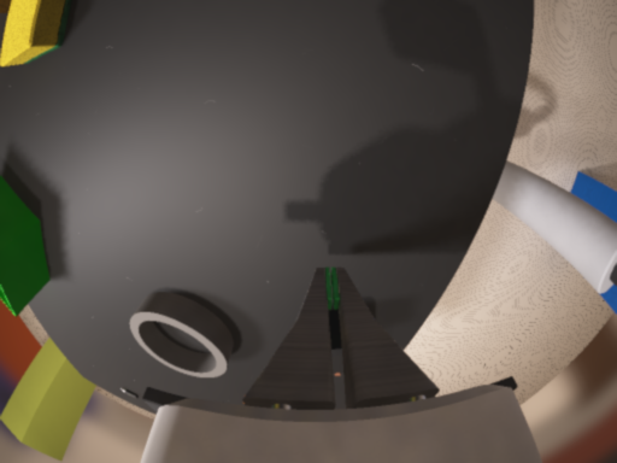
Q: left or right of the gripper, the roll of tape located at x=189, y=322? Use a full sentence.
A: For alignment with the roll of tape located at x=189, y=322, the direction of travel is left.
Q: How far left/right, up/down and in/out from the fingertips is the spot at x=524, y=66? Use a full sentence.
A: The arm brings its fingertips to the spot at x=524, y=66 by translating the gripper 11.5 centimetres to the right, 13.0 centimetres up and 1.0 centimetres forward.
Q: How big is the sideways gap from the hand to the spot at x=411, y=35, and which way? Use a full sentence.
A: In the left-right direction, the spot at x=411, y=35 is displaced from the claw by 3.8 centimetres to the right.
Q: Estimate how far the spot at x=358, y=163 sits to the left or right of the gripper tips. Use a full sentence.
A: Laterally, the spot at x=358, y=163 lies away from the gripper tips by 1.3 centimetres to the right.
